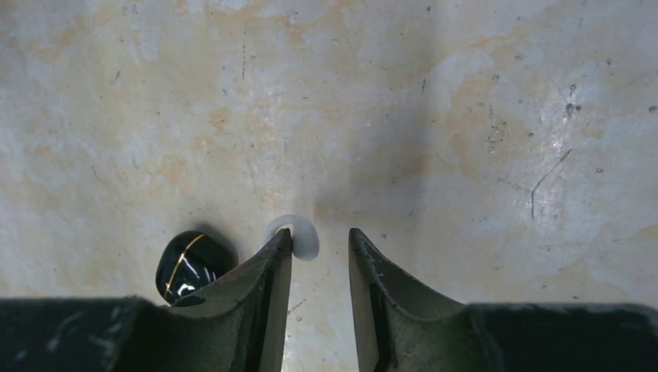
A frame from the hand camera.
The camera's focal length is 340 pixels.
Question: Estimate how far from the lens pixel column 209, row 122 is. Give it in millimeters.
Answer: Depth: 181 millimeters.

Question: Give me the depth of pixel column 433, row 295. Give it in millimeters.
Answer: Around 77 millimeters.

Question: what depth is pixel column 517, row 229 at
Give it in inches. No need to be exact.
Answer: 6 inches from the camera.

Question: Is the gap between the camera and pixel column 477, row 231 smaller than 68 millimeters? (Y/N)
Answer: N

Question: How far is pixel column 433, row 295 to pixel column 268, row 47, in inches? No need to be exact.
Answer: Around 5 inches, point to point.

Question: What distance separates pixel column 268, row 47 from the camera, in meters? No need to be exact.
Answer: Pixel column 268, row 47 sits about 0.16 meters away.

